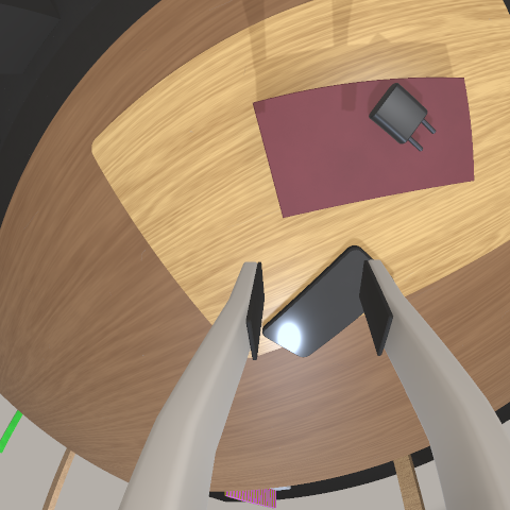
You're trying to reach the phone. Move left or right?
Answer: right
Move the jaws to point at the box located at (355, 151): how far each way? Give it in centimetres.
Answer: right by 3.7 centimeters, up by 5.7 centimeters
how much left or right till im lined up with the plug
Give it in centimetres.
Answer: right by 6.6 centimeters
